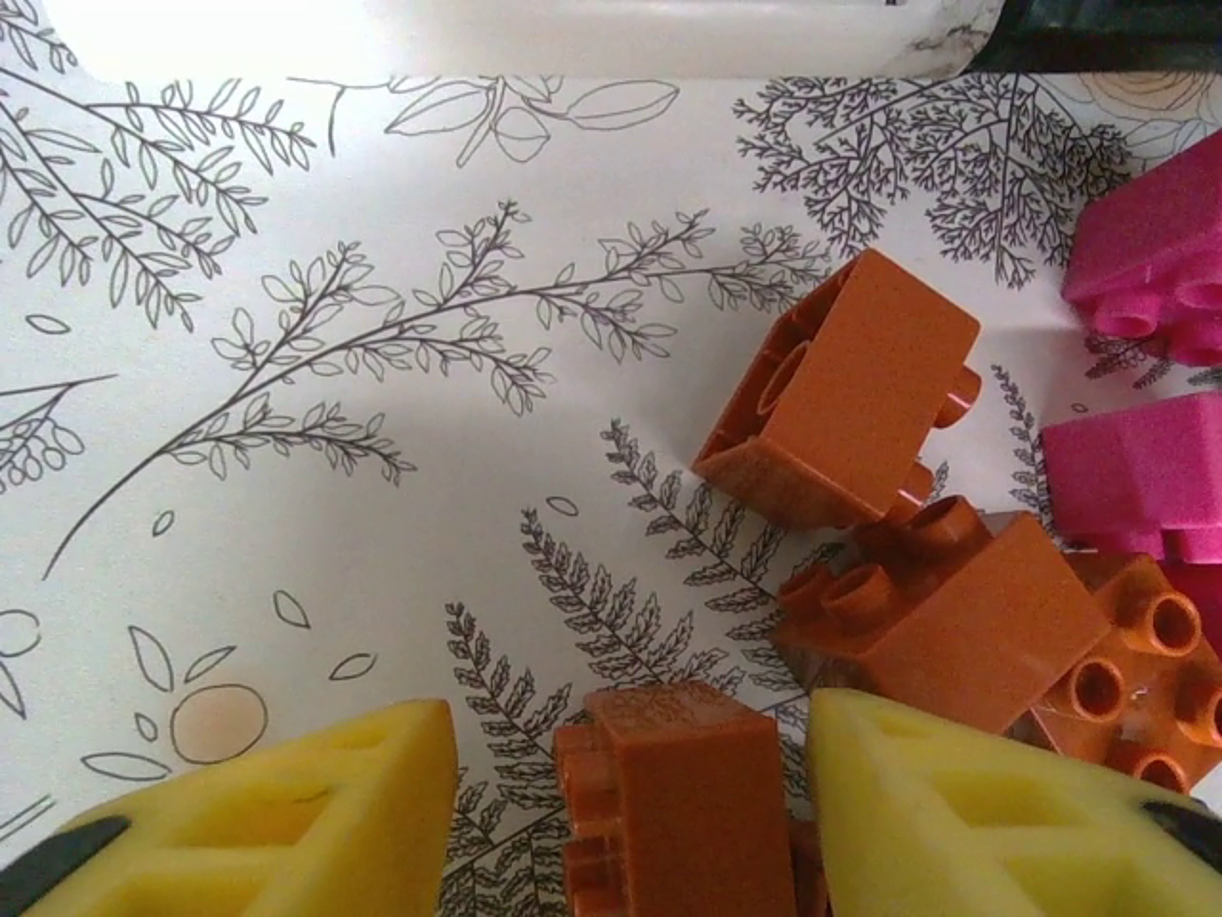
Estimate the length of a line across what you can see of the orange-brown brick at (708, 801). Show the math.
Physical size ≈ 2.5 cm
Opposite edges: (569, 813), (784, 796)
Apparent size = sqrt((784 - 569)^2 + (813 - 796)^2) = 216 px
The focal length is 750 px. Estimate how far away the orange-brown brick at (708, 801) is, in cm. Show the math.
Depth = focal length * physical size / apparent size = 750 * 2.5 / 216 = 8.7 cm
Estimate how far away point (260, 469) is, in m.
0.11
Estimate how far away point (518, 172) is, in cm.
12.3
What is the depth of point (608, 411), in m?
0.12
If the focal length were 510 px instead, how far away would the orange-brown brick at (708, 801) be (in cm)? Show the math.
Depth = focal length * physical size / apparent size = 510 * 2.5 / 216 = 5.9 cm
